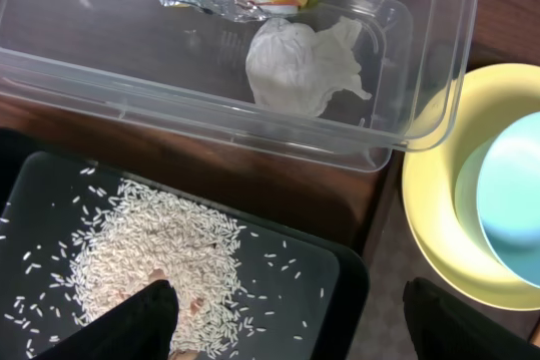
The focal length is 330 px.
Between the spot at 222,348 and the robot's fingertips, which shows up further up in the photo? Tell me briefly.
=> The robot's fingertips are further up in the photo.
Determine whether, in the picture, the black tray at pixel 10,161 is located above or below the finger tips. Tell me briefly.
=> In the picture, the black tray at pixel 10,161 is above the finger tips.
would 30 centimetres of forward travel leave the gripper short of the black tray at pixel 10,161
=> no
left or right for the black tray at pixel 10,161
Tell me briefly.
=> In this image, the black tray at pixel 10,161 sits on the gripper's left.
